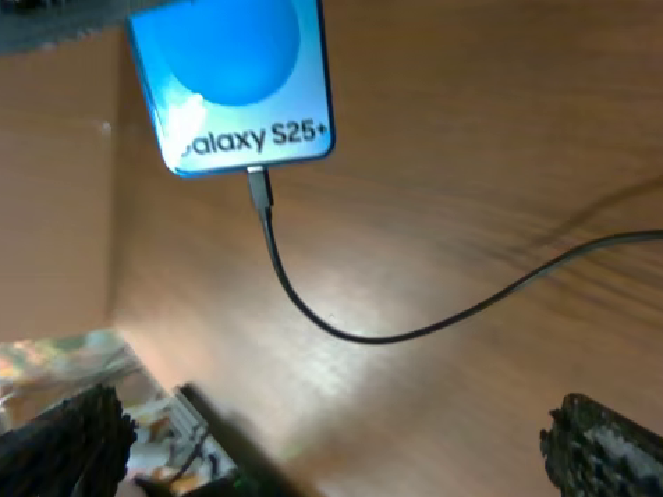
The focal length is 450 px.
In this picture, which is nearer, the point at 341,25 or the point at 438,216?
the point at 438,216

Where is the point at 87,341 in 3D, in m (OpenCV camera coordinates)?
(-1.354, 0.518, 2.531)

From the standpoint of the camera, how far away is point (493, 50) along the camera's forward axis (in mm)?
296

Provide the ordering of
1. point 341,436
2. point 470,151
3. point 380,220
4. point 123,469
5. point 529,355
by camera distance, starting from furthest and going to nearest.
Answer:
point 341,436
point 380,220
point 470,151
point 529,355
point 123,469

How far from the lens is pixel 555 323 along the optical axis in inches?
10.87

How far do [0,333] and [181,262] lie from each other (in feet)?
1.376

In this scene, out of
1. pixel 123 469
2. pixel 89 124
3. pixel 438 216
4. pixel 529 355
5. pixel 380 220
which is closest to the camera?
pixel 123 469

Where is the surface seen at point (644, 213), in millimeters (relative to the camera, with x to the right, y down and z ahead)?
(169, -19, 238)

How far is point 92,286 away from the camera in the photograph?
2.895 feet

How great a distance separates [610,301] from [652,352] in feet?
0.109

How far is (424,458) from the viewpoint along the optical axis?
356 mm

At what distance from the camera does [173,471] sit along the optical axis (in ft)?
1.885

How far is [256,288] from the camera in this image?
517mm

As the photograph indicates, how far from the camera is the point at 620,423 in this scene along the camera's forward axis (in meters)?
0.074

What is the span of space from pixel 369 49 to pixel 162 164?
42.4 centimetres

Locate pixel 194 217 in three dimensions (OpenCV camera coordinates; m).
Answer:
(-0.186, -0.042, 0.620)

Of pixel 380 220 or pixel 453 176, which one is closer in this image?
pixel 453 176

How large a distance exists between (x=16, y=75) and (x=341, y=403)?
70.7 cm

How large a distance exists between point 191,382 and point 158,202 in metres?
0.277

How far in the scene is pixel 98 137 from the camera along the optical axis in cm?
80.7

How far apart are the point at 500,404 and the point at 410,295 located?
10.2 centimetres

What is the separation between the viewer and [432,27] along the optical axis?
330 mm
